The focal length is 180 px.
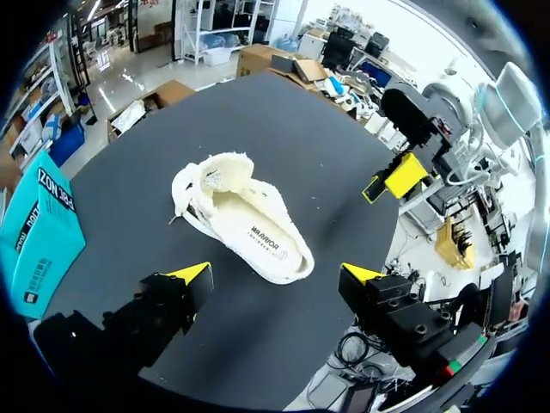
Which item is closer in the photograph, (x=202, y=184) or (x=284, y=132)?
(x=202, y=184)

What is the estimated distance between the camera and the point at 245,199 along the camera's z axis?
0.259m

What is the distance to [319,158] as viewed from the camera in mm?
420

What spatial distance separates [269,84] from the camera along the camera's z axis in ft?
1.840

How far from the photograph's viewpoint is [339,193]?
1.258 feet

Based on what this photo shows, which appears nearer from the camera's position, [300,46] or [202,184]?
[202,184]

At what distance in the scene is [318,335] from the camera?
0.779 ft

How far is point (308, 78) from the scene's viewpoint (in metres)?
1.101

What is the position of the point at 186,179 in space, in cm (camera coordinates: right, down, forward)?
(-14.5, -3.6, 26.7)

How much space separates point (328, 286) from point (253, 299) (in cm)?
13.0

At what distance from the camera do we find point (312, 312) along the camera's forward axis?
0.256 metres

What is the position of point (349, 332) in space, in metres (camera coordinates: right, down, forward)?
(0.428, 0.770, 0.802)

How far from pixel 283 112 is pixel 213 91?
237 mm

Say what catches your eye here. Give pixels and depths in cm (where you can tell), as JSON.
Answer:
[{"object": "teal shoebox", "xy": [40, 231]}, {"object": "printed insole", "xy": [262, 242], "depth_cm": 27.3}]

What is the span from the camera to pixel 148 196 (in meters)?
0.280

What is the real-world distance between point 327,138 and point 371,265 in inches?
13.65

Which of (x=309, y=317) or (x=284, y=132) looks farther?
(x=284, y=132)

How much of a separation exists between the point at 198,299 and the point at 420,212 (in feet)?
6.153
